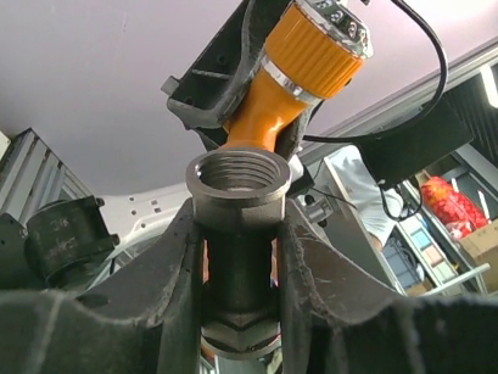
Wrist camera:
- the grey hex-ended fitting near (228, 180) aperture needed (millimetres): 24
- the grey hex-ended fitting near (228, 180) distance from viewpoint (millimetres): 128
